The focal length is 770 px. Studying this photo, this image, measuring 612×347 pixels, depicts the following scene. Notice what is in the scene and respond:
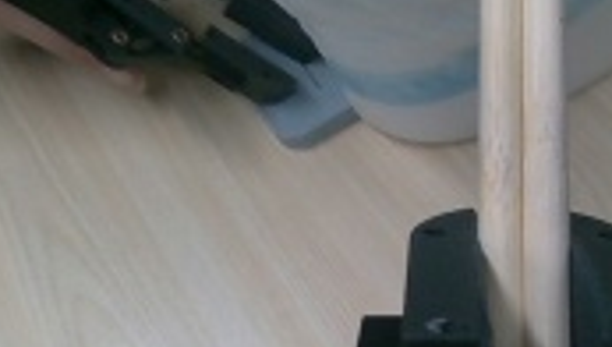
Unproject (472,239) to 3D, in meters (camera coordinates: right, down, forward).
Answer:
(0.022, 0.009, 0.101)

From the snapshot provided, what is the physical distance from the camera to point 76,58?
34.6 cm

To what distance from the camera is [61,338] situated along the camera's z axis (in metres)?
0.318

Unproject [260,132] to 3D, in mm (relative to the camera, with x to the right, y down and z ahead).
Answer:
(-18, -17, 348)

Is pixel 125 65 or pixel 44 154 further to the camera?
pixel 44 154

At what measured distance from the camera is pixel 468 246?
96 millimetres

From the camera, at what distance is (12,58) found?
416 millimetres

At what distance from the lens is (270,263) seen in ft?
1.019

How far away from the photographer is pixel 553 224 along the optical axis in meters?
0.090

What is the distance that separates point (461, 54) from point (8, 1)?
18.0 centimetres

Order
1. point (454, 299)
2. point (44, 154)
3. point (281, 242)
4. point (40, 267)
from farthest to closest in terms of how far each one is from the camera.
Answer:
1. point (44, 154)
2. point (40, 267)
3. point (281, 242)
4. point (454, 299)

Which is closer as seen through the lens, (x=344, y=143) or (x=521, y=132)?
(x=521, y=132)

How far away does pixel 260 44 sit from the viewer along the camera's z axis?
0.357 metres

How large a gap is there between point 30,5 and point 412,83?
151 millimetres

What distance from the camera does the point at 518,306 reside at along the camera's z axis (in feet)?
0.290

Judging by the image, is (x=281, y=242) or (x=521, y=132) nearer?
(x=521, y=132)

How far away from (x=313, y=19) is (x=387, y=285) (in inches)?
4.11

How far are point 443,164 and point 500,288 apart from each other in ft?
0.743

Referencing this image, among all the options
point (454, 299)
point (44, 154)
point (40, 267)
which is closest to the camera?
point (454, 299)

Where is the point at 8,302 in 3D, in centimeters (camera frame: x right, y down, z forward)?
(-11.8, 5.3, 33.4)

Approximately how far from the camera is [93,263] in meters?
0.334

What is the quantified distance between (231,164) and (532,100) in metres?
0.253
